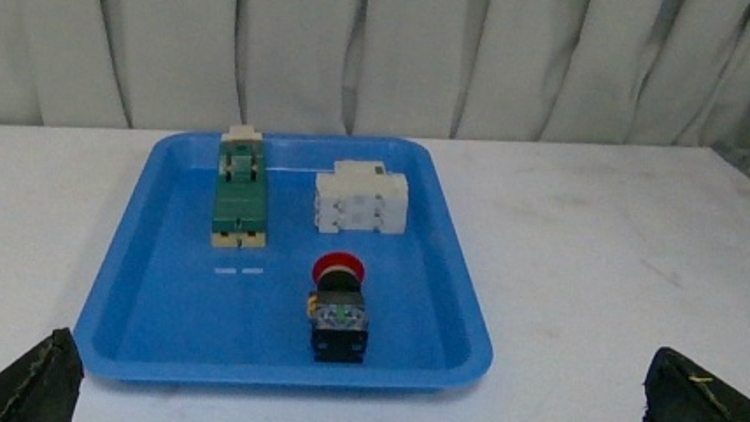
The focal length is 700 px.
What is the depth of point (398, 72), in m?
0.703
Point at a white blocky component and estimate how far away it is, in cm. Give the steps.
Position in the image: (361, 196)
Edge pixels: (316, 197), (407, 197)
Apparent span = 407 - 316 = 91 px
True span ≈ 7.5 cm
Distance from the camera = focal length · true span / apparent span = 700 · 7.5 / 91 = 57.7 cm
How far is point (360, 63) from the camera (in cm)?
71.0
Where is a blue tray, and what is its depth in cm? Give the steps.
Position in the image: (181, 310)
Edge pixels: (106, 255), (465, 266)
Apparent span = √((465 - 106)² + (266 - 255)²) = 359 px
True span ≈ 26.1 cm
Distance from the camera = focal length · true span / apparent span = 700 · 26.1 / 359 = 50.9 cm
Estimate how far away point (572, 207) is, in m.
0.643
